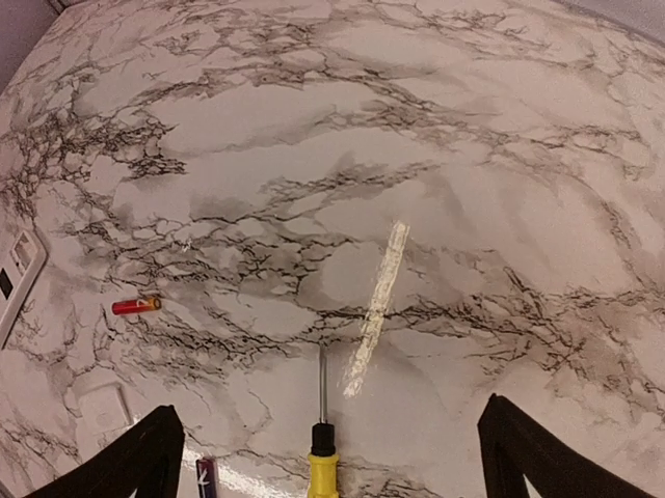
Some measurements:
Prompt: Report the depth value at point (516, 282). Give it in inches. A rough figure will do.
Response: 8 in

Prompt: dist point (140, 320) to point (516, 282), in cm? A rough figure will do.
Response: 27 cm

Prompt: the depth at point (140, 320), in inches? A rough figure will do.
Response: 10 in

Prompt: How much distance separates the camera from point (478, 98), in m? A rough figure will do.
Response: 0.26 m

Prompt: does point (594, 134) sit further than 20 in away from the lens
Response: No

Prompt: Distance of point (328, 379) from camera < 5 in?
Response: No

